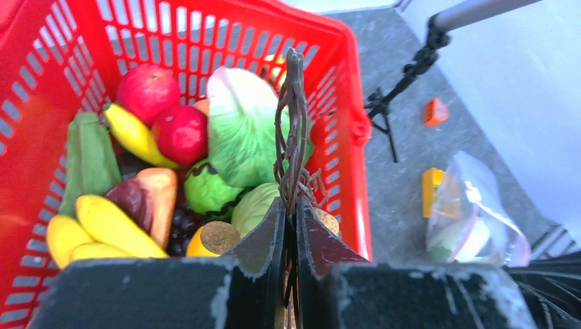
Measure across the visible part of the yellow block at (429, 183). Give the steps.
Real size ≈ 8.5 cm
Edges: (422, 207), (435, 167)
Size in pixels = √((435 - 422)² + (207 - 167)²) = 42 px
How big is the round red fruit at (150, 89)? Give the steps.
Real size ≈ 6.9 cm
Edges: (126, 110), (170, 73)
Size in pixels = √((170 - 126)² + (110 - 73)²) = 57 px
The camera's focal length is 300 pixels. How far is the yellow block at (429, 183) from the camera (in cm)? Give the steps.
Distance from the camera = focal length · real size / size in pixels = 300 · 8.5 / 42 = 60.7 cm
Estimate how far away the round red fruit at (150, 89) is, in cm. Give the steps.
Distance from the camera = focal length · real size / size in pixels = 300 · 6.9 / 57 = 36.3 cm
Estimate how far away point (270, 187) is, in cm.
31.4
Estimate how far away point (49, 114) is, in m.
0.288
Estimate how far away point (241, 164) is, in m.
0.333
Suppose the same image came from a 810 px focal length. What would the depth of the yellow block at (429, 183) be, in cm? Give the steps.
Distance from the camera = focal length · real size / size in pixels = 810 · 8.5 / 42 = 163.9 cm
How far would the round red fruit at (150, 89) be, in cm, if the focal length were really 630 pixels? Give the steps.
Distance from the camera = focal length · real size / size in pixels = 630 · 6.9 / 57 = 76.3 cm
